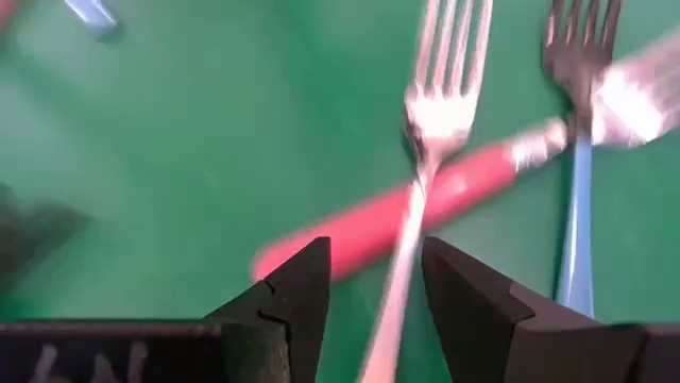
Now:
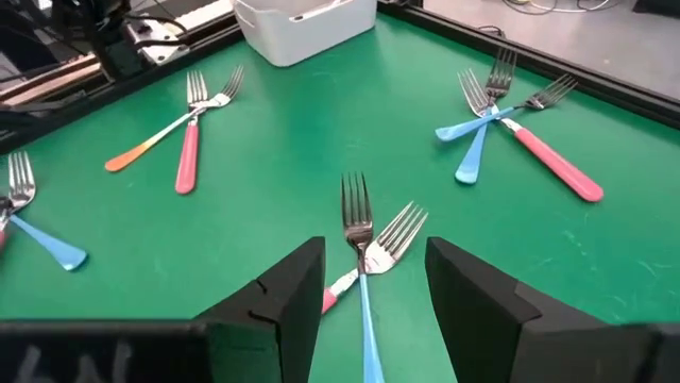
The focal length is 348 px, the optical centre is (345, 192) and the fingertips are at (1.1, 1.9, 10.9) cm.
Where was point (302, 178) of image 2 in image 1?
out of view
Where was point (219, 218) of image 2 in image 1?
out of view
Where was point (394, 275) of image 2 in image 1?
[663, 148]
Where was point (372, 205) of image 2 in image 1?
[619, 20]
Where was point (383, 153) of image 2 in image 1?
out of view
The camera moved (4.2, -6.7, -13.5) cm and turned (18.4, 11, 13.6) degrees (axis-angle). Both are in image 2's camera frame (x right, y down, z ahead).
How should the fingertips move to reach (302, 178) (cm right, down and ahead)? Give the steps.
Match in image 1: out of view, so can't triangulate
Depth ≈ 35.4 cm
Right of the camera = (x − centre x) × depth ÷ focal length = (302 − 345) × 35.4 ÷ 348 = -4.4 cm
Down from the camera = (y − centre y) × depth ÷ focal length = (178 − 192) × 35.4 ÷ 348 = -1.4 cm
Offset = (right, down, depth) − fingertips = (-4.4, -1.4, 35.4) − (1.1, 1.9, 10.9) = (-5.5, -3.3, 24.5) cm
If I closed now, would that point be between the fingertips? no
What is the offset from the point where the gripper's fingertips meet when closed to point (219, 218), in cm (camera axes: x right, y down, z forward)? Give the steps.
Match in image 1: out of view, so can't triangulate
Depth ≈ 33.3 cm
Right of the camera = (x − centre x) × depth ÷ focal length = (219 − 345) × 33.3 ÷ 348 = -12.1 cm
Down from the camera = (y − centre y) × depth ÷ focal length = (218 − 192) × 33.3 ÷ 348 = 2.5 cm
Offset = (right, down, depth) − fingertips = (-12.1, 2.5, 33.3) − (1.1, 1.9, 10.9) = (-13.2, 0.6, 22.4) cm
If I closed now, would that point be between the fingertips? no
